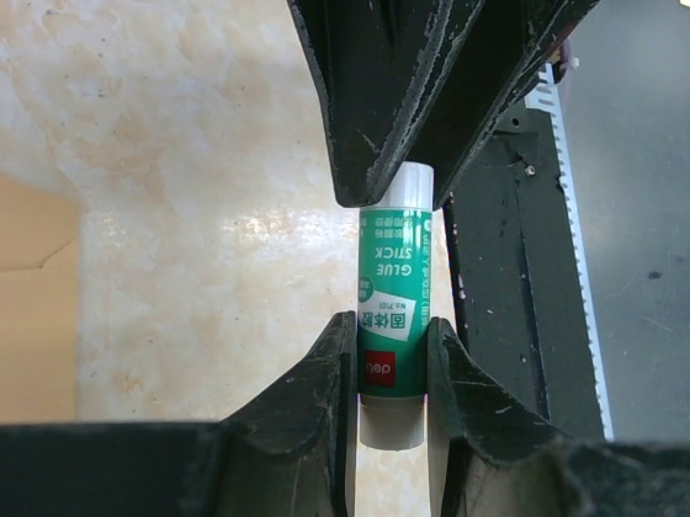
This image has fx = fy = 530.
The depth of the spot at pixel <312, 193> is 13.6 inches.
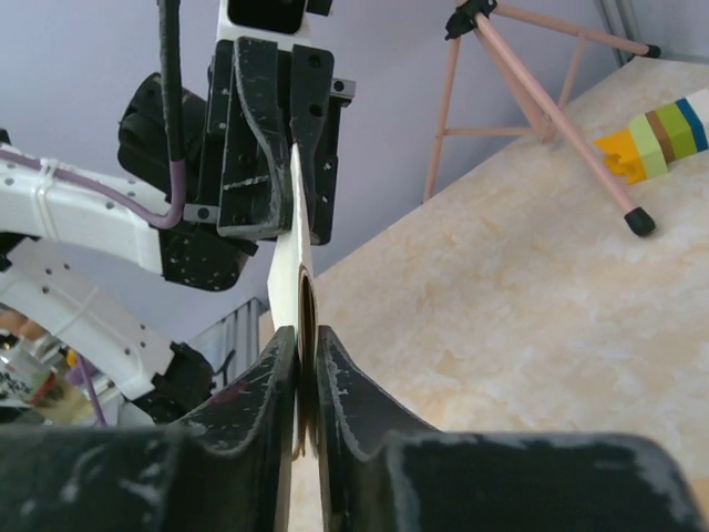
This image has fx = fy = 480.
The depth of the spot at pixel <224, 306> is 34.1 inches.
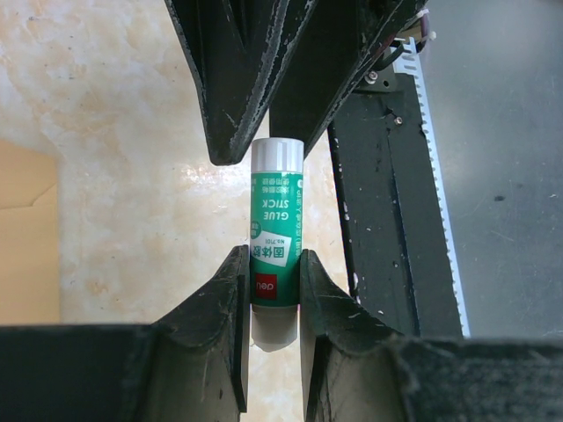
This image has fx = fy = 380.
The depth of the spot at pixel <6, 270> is 9.6 inches.
